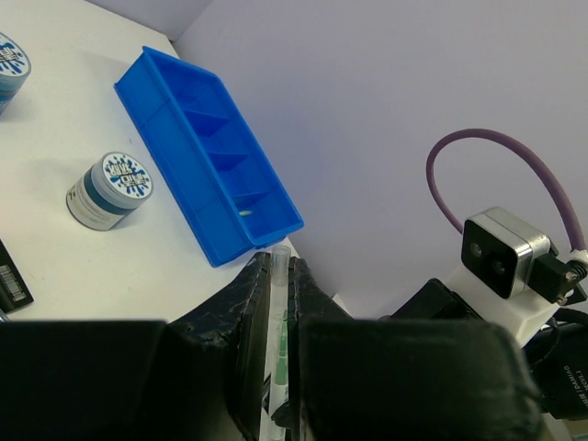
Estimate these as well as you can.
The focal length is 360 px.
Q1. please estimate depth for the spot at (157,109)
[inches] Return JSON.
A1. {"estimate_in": 21.0}

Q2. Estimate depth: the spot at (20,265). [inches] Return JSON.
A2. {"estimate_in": 12.8}

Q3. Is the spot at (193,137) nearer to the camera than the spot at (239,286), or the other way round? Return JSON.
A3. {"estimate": "spot at (239,286)"}

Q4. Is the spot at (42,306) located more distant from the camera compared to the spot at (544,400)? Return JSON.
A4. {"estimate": true}

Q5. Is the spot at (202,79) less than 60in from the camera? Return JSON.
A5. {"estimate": true}

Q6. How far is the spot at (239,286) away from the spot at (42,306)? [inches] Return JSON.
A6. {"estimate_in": 12.1}

